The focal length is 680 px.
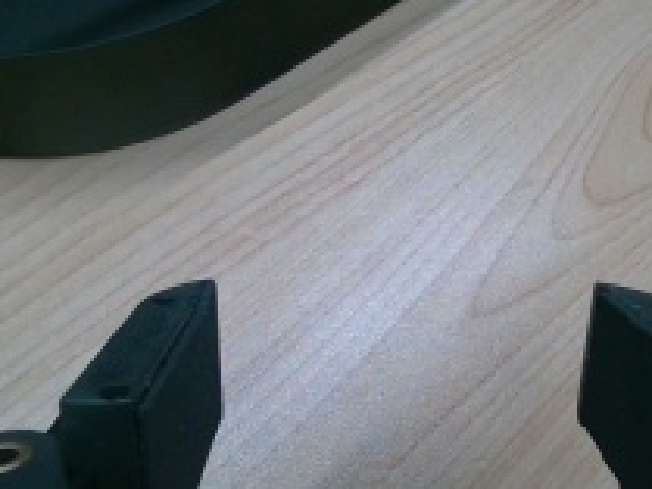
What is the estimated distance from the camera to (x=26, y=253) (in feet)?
0.530

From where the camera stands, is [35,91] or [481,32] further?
[481,32]

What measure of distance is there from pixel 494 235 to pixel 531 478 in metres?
0.059

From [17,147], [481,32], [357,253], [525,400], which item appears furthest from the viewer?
[481,32]

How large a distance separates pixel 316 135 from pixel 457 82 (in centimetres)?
4.5

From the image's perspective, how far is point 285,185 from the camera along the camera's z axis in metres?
0.173

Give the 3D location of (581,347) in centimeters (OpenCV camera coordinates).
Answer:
(5.4, 2.2, 14.0)

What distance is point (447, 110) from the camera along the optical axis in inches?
7.43

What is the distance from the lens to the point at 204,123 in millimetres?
188

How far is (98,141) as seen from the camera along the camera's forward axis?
179 millimetres

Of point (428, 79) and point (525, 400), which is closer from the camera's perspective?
point (525, 400)

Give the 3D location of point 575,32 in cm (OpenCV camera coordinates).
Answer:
(7.6, -6.4, 20.9)

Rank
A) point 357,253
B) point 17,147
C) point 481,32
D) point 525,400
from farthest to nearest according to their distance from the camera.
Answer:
point 481,32 → point 17,147 → point 357,253 → point 525,400

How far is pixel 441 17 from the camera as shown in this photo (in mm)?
216

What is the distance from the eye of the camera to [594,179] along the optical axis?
17.0 cm

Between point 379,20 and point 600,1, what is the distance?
0.071 m

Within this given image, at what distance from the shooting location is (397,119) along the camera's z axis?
18.7cm

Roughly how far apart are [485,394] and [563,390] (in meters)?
0.016

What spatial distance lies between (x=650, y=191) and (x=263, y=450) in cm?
11.3

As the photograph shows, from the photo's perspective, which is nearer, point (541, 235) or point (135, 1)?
point (541, 235)

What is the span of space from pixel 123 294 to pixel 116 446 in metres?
0.089

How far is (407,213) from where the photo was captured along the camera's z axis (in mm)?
165

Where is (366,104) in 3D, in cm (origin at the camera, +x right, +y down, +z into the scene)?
(1.1, -3.9, 19.1)
